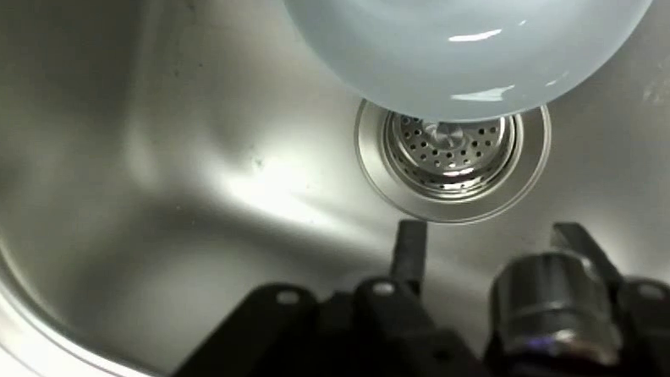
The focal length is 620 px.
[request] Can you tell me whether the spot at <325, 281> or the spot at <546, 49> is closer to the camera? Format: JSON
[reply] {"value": "spot at <546, 49>"}
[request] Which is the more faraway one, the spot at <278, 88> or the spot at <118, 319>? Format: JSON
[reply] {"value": "spot at <278, 88>"}
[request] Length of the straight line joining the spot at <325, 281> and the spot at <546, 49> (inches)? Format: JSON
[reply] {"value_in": 8.0}
